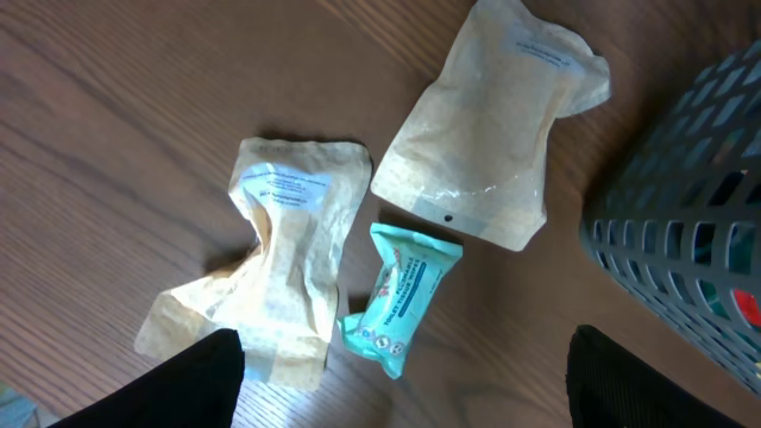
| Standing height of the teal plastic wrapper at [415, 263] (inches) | 1.9 |
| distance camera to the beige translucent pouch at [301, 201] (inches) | 12.2 |
